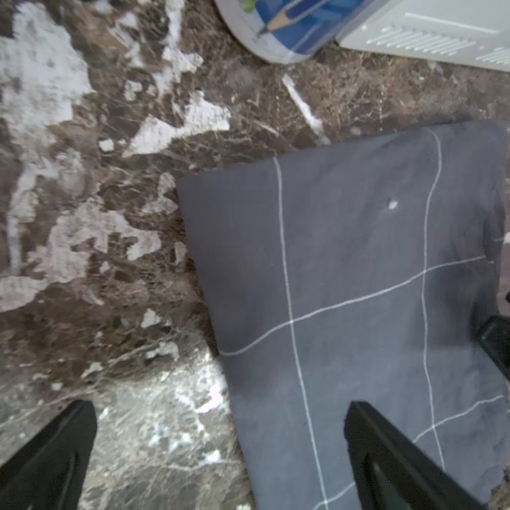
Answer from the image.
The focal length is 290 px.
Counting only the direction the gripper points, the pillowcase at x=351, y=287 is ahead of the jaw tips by 5.6 centimeters.
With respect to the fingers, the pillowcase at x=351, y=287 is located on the right.
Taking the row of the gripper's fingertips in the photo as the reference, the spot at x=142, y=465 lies below it.
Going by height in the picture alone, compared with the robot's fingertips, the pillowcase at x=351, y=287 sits higher.
